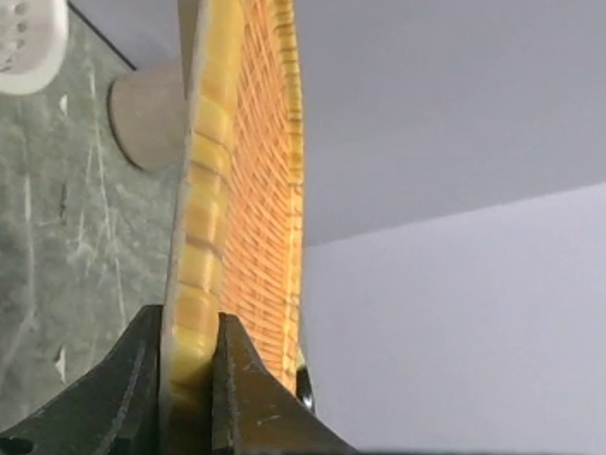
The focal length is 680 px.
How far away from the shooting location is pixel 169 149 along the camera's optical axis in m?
0.566

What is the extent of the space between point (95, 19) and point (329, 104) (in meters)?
0.271

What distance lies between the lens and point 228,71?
0.430ft

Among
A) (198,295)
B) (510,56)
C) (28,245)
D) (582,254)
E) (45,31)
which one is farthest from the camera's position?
(582,254)

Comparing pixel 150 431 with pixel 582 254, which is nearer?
pixel 150 431

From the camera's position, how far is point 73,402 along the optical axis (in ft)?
0.286

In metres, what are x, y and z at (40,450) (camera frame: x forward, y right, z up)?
(0.070, -0.028, -0.024)

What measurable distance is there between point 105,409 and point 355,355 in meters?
0.953

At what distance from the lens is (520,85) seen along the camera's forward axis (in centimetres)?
73.9

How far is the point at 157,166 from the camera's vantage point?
1.952 feet

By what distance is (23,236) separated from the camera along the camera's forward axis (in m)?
0.408

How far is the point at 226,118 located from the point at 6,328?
0.304 meters

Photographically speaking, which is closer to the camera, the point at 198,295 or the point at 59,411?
the point at 59,411

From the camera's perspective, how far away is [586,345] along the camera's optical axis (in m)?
0.935

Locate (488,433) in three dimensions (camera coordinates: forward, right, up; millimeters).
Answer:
(934, 247, -278)

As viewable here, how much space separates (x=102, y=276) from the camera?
1.608ft

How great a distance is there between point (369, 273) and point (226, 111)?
3.077ft

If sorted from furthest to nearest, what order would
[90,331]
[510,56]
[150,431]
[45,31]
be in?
[510,56], [90,331], [45,31], [150,431]

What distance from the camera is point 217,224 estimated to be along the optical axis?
120mm

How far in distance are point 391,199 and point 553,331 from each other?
28.1 cm

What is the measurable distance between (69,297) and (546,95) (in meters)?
0.559

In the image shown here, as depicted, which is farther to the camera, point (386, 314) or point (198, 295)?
point (386, 314)

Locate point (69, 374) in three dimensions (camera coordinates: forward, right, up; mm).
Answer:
(425, -153, -96)
